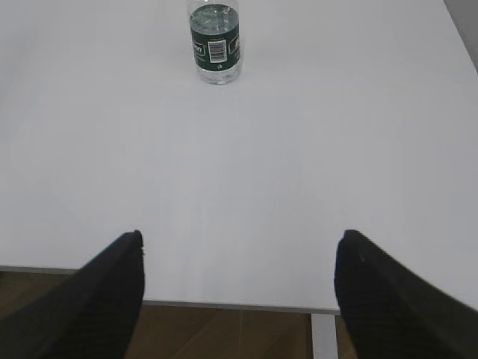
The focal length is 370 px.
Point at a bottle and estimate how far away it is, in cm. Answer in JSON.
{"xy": [213, 18], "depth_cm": 40.4}
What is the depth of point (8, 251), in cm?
35.4
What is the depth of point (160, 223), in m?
0.369
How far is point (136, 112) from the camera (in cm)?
46.0
